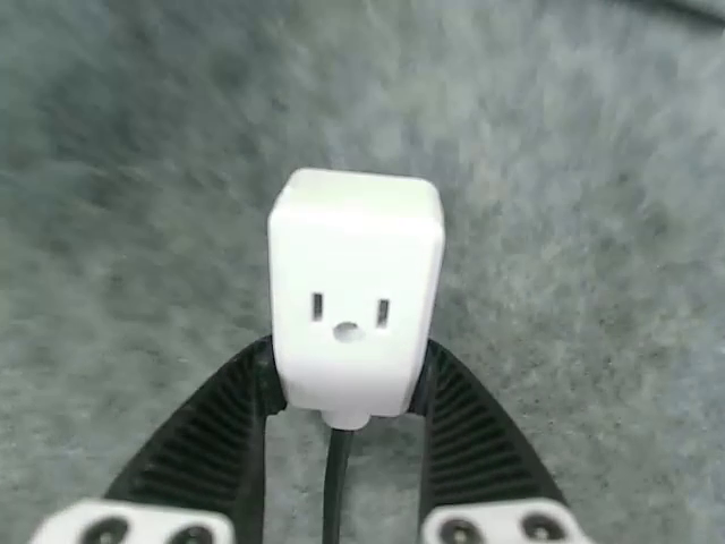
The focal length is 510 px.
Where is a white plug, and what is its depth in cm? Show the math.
Location: (358, 238)
Edges: (271, 293), (432, 308)
Size in pixels = √((432 - 271)² + (308 - 293)²) = 162 px
True size ≈ 3.2 cm
Distance = focal length · true size / size in pixels = 510 · 3.2 / 162 = 10.1 cm
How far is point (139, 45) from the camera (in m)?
0.121
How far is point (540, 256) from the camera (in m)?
0.138
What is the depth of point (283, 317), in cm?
10.3
